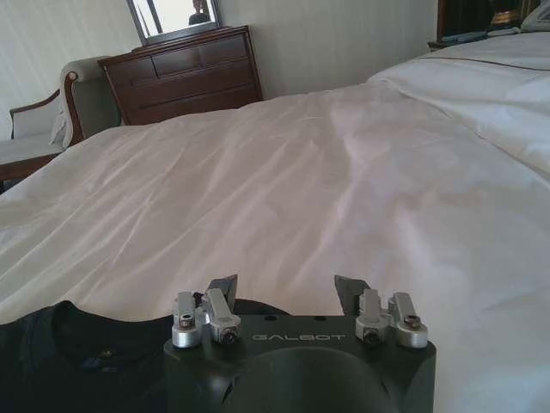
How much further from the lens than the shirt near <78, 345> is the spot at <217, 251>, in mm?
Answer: 109
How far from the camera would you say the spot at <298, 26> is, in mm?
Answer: 2812
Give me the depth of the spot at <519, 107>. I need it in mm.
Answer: 552
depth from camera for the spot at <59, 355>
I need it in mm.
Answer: 318
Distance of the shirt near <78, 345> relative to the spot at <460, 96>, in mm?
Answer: 798
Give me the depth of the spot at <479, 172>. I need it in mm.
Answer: 465
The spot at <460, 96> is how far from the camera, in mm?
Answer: 712
